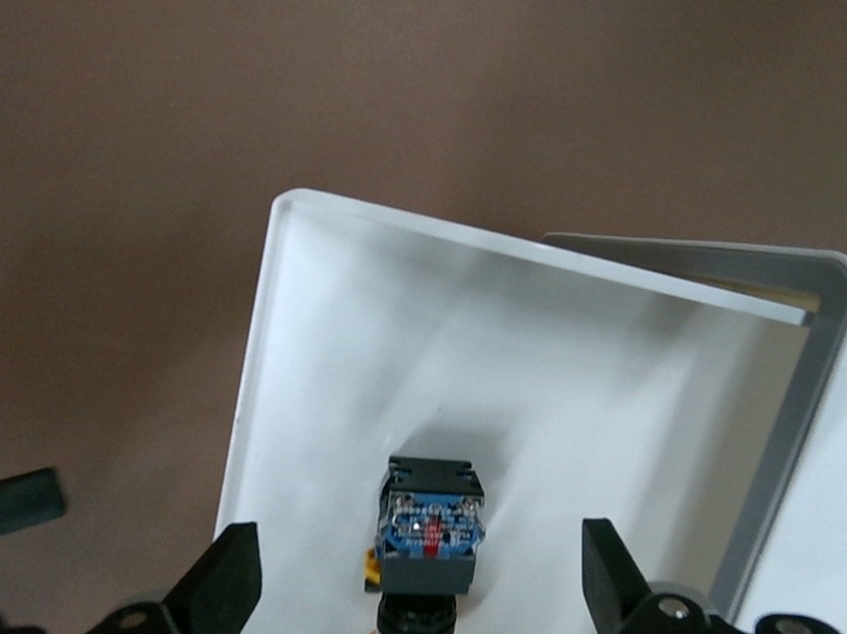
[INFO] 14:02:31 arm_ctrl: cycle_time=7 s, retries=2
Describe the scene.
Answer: A white tray sits at an angle on a brown surface, overlapping a grey-rimmed tray on the right. Near the bottom is a small dark device with a clear section showing blue and red parts inside. Black gripper fingers reach in from the lower edge on either side of it.
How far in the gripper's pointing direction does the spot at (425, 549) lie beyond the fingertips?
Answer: About 3.1 centimeters along the axis.
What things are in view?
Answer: White tray, grey-rimmed tray, small electronic part, black gripper fingers, brown surface.
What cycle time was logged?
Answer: The logged cycle time was 7 s.
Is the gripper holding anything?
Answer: No, the black fingers are open and don't appear to be gripping anything.
